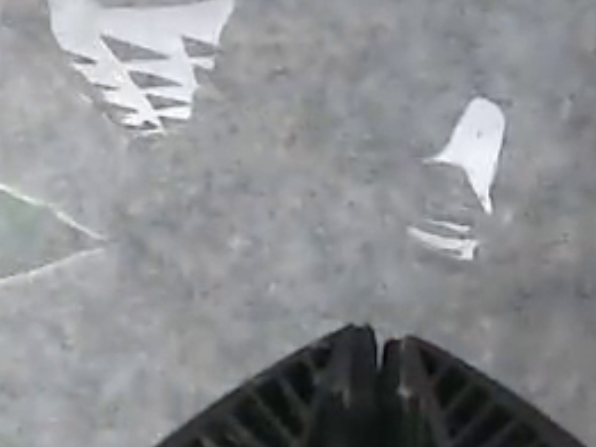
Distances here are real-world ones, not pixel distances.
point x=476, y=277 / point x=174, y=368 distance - 0.05 metres.
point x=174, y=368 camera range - 0.16 metres.
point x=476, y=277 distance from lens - 0.16 metres.
